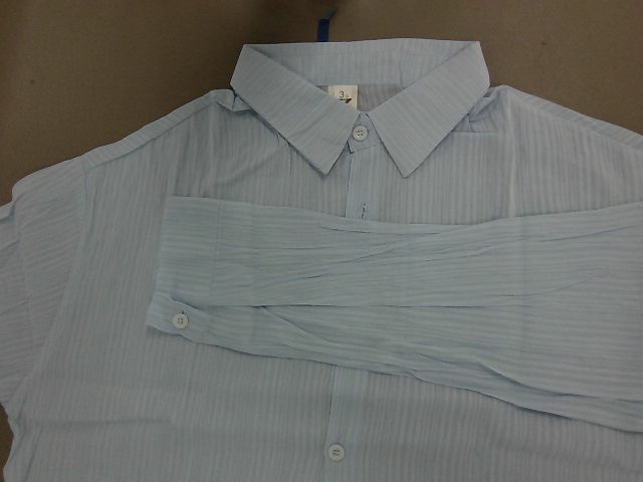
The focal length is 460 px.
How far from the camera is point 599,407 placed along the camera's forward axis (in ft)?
1.091

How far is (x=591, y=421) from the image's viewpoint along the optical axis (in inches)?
13.08

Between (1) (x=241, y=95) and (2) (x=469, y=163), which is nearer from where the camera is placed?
(2) (x=469, y=163)

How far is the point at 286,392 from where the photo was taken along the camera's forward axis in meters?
0.365

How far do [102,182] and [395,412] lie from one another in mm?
317

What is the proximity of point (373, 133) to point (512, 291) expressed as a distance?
0.168m

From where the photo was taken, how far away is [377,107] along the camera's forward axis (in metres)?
0.390

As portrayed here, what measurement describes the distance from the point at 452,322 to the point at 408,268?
53 millimetres

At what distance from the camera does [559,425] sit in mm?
335

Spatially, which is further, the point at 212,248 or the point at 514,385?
the point at 212,248

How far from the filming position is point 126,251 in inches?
15.85

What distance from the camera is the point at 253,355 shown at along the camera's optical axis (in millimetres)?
374

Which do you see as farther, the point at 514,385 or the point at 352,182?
the point at 352,182

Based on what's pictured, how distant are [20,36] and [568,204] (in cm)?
52.2

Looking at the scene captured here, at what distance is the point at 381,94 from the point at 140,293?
0.265 meters

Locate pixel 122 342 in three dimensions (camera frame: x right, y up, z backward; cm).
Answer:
(-16.9, -8.7, -39.0)

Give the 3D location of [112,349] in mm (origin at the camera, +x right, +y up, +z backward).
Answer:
(-177, -93, -390)

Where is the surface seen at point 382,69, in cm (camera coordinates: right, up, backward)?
(5.0, 14.4, -39.3)

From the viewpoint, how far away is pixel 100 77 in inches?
17.02

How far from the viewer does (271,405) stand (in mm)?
365

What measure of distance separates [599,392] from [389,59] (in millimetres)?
305
